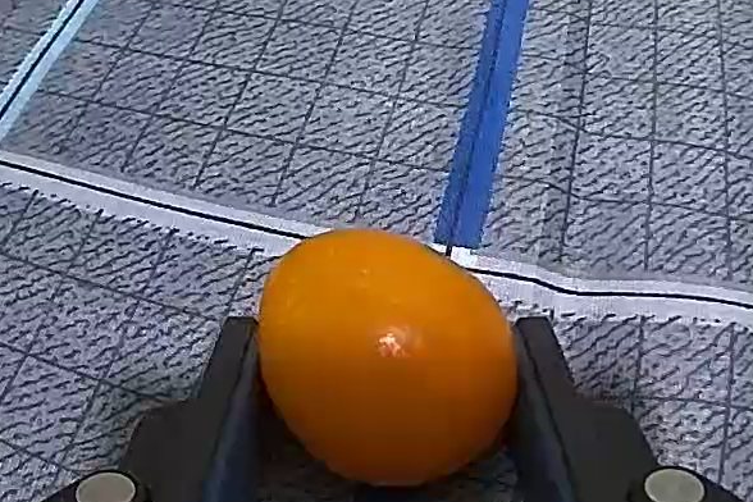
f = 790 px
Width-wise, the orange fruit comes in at 3.4cm.
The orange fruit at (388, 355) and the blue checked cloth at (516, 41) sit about 9.7cm from each other.
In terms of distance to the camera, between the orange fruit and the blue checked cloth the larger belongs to the blue checked cloth.
